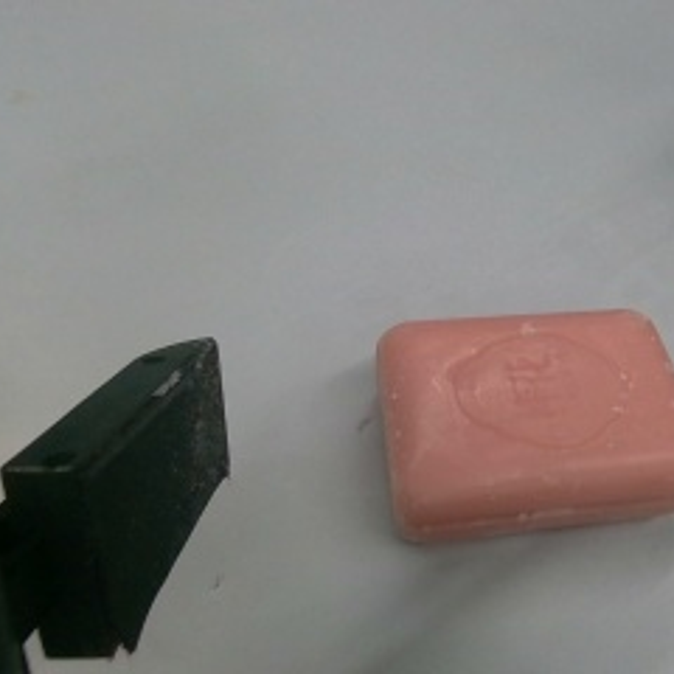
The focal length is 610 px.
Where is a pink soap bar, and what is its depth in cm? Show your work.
Position in the image: (540, 428)
Edge pixels: (531, 316), (556, 526)
Span in pixels = √((556 - 531)² + (526 - 316)²) = 211 px
Physical span ≈ 5.2 cm
Depth = focal length × physical span / span in pixels = 610 × 5.2 / 211 = 15.0 cm
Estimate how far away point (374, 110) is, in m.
0.255
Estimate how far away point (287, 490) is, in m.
0.155
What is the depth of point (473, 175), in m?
0.234
